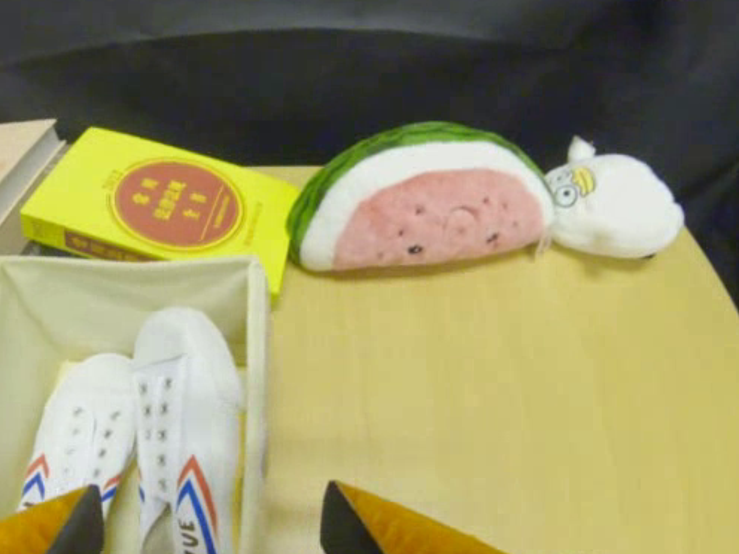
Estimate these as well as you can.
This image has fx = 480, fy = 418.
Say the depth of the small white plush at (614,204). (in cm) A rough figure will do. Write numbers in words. Fifty centimetres.
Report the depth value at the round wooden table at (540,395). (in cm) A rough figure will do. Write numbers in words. Forty-one centimetres.
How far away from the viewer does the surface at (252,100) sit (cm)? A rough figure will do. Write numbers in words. Sixty-one centimetres.
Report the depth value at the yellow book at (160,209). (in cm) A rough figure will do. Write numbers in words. Forty-two centimetres.
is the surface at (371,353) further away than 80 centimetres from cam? No.
